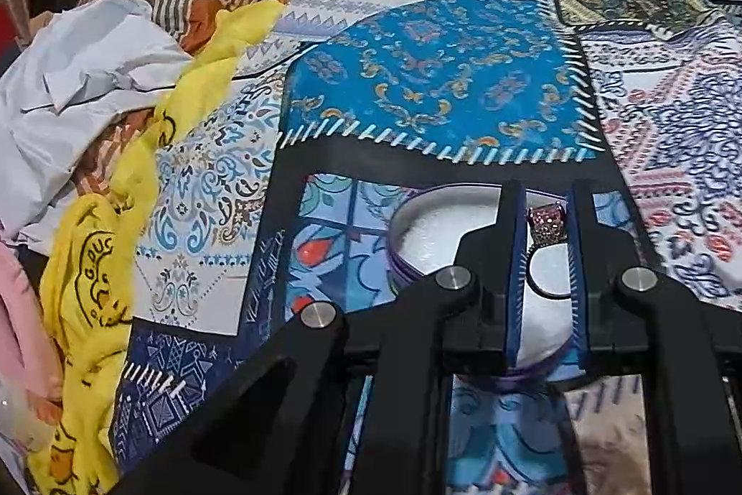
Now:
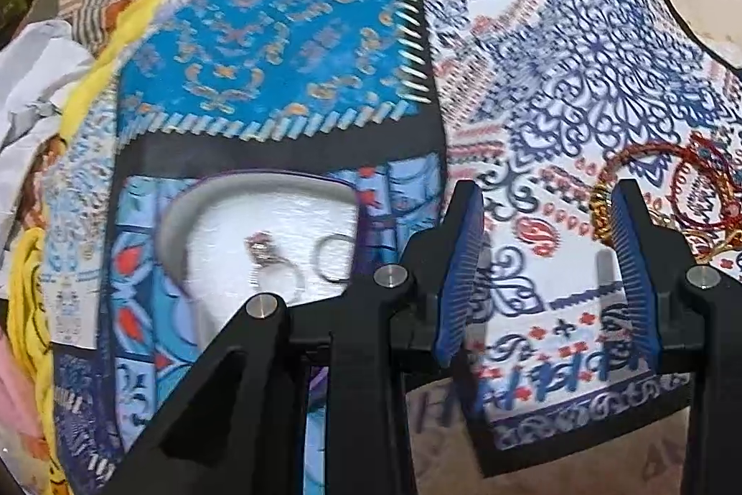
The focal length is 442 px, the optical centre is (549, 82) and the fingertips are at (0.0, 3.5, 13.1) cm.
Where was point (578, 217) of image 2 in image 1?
out of view
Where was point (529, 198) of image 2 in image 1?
[714, 222]
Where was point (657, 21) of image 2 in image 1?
out of view
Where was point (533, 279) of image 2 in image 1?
[720, 276]
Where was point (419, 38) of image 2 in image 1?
[589, 99]
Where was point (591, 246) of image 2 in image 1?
out of view
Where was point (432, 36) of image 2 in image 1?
[598, 99]
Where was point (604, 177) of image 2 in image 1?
out of view
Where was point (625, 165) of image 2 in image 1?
out of view
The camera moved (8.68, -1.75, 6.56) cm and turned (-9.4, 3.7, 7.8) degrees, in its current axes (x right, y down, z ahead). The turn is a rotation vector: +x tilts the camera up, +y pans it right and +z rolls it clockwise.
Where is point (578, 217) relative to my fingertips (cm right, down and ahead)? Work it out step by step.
Match in image 1: out of view, so can't triangulate
Depth ≈ 16.2 cm
Right of the camera ≈ 1.1 cm
Down from the camera ≈ 5.1 cm
From the fingertips = (right, down, depth) − fingertips = (1.1, 5.1, 16.2) − (0.0, 3.5, 13.1) = (1.1, 1.6, 3.1) cm
Between the fingers? no
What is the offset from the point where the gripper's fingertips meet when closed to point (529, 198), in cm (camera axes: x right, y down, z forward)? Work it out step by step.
Match in image 1: (714, 222)
Lens distortion: too large to triangulate
Depth ≈ 16.3 cm
Right of the camera = (x − centre x) × depth ÷ focal length = (529 − 549) × 16.3 ÷ 442 = -0.7 cm
Down from the camera = (y − centre y) × depth ÷ focal length = (198 − 82) × 16.3 ÷ 442 = 4.3 cm
From the fingertips = (right, down, depth) − fingertips = (-0.7, 4.3, 16.3) − (0.0, 3.5, 13.1) = (-0.7, 0.8, 3.2) cm
Between the fingers? no
